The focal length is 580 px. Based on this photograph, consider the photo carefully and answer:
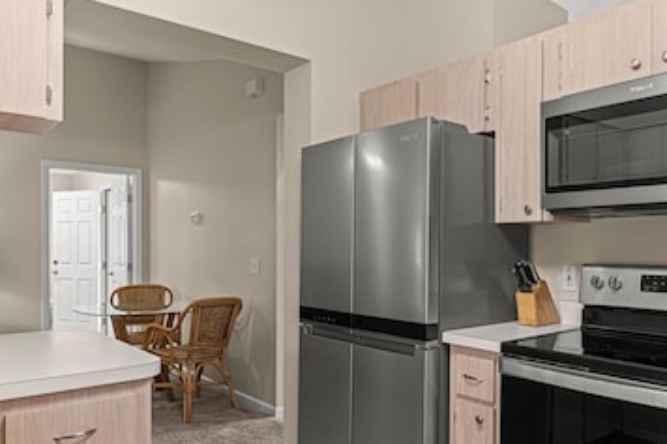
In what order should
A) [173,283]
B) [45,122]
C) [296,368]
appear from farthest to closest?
[173,283]
[296,368]
[45,122]

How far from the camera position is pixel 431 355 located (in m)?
2.20

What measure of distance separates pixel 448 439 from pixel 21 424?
57.8 inches

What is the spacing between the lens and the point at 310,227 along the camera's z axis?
284 cm

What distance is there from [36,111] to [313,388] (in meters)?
1.65

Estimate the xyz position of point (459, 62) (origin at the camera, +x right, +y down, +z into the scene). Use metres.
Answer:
(0.57, -0.70, 2.60)

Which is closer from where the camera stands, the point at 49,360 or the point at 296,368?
the point at 49,360

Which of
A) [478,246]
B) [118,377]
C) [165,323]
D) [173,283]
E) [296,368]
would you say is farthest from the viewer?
[173,283]

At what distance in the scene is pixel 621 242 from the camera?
7.47ft

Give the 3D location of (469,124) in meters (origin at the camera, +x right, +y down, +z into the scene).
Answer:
(0.60, -0.42, 2.54)

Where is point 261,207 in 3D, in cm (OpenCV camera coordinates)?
(-55, -11, 464)

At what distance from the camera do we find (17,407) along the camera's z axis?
1.45 m

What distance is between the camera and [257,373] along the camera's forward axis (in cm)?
460

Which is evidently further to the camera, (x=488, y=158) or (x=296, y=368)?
(x=296, y=368)

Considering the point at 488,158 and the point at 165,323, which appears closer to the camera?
the point at 488,158

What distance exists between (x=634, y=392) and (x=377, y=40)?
239 cm

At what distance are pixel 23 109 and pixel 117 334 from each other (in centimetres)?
340

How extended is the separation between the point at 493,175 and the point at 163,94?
4502mm

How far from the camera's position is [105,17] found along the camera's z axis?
103 inches

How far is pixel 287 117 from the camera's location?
128 inches

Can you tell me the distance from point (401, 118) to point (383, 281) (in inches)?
35.6

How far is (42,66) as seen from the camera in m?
1.86

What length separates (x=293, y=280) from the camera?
3.16m
